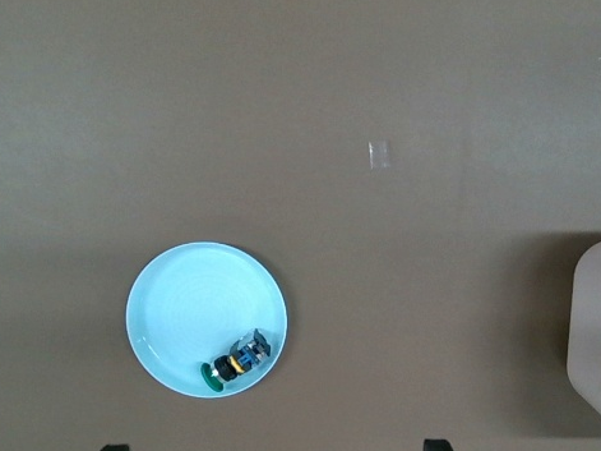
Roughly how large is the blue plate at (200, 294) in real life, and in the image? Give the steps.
Real size: about 18.4 cm
Opposite edges: (126, 320), (286, 320)
Size in the image = 286 - 126 = 160 px
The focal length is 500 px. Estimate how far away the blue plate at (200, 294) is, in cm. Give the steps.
Distance from the camera = focal length * real size / size in the image = 500 * 18.4 / 160 = 57.5 cm
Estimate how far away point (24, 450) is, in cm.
61.0
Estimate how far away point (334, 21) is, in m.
0.535
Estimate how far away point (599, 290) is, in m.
0.489
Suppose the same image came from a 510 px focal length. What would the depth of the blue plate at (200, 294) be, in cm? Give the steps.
Distance from the camera = focal length * real size / size in the image = 510 * 18.4 / 160 = 58.6 cm
